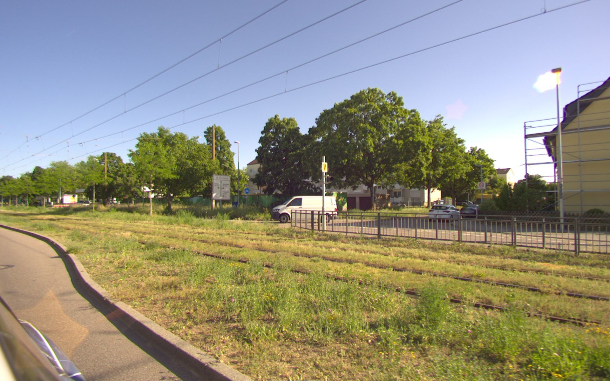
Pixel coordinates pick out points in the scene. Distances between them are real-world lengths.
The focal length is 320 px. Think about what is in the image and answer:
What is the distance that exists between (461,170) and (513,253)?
37.7m

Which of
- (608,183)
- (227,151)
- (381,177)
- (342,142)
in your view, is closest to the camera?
(608,183)

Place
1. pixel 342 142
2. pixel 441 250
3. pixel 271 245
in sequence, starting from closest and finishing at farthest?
pixel 441 250 → pixel 271 245 → pixel 342 142

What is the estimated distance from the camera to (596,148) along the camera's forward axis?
2189 cm

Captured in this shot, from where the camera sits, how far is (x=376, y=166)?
110 feet

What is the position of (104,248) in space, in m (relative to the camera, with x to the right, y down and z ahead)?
(-6.85, 2.00, 11.06)

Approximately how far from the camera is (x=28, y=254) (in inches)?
412

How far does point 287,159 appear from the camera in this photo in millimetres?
33480

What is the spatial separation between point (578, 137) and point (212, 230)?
1018 inches

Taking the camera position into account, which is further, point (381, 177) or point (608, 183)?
point (381, 177)

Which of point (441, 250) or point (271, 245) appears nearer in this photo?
point (441, 250)

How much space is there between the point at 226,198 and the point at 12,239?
63.0 ft

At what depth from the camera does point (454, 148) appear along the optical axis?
149 ft

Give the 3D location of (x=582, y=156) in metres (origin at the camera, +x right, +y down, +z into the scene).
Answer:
(19.70, -2.25, 22.15)

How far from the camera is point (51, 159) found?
97.5 ft

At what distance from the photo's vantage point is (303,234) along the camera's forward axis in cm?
1476

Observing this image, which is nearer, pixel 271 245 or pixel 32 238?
pixel 271 245

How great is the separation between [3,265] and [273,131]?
2944cm

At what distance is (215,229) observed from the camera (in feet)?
61.7

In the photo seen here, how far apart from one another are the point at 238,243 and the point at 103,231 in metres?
11.4

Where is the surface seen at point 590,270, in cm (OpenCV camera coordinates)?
(617, 167, 675)

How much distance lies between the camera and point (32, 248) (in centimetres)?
1193

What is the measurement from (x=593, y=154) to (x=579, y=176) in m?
1.65
